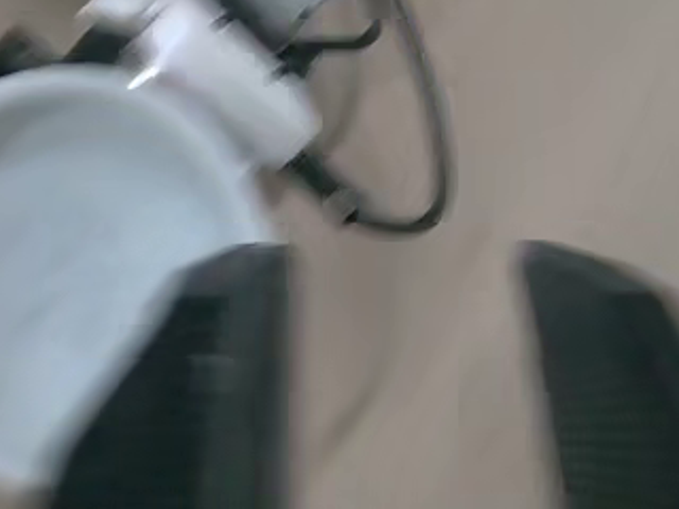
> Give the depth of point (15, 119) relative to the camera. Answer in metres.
~0.122 m
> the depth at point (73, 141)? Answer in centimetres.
~12.9 cm
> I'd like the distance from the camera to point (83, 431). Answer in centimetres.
~6.6 cm
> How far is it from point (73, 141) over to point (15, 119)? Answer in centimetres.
~1.0 cm
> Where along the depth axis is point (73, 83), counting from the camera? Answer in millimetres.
~127 mm
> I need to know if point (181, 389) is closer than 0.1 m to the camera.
yep
